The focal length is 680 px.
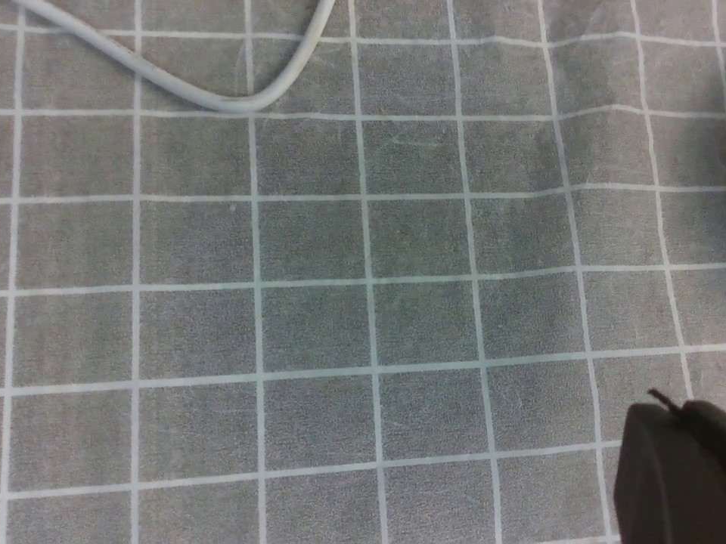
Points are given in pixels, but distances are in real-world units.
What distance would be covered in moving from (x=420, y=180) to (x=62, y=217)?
150 millimetres

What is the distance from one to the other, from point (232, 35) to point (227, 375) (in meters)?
0.15

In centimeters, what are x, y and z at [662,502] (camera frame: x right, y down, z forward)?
(3.9, 3.0, 8.7)

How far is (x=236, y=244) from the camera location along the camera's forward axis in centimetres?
29.1

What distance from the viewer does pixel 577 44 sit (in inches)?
13.27

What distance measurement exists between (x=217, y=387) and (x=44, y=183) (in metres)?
0.11

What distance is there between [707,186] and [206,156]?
24.0 centimetres

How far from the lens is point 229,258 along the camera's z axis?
28.9 centimetres

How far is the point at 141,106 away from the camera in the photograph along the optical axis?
0.30m

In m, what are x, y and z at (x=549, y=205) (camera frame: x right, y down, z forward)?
(0.088, -0.032, 0.318)

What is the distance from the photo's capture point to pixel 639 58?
13.51 inches

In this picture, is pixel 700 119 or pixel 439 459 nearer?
pixel 439 459

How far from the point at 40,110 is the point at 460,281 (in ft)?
0.62

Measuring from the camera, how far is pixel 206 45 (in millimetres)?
310

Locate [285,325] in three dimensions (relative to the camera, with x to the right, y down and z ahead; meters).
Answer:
(-0.032, 0.022, 0.286)

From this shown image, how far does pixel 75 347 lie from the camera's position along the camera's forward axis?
0.27 meters

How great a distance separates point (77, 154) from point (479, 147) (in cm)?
17.4

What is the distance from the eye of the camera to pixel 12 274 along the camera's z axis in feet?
0.90

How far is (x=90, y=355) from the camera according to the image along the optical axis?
0.895ft
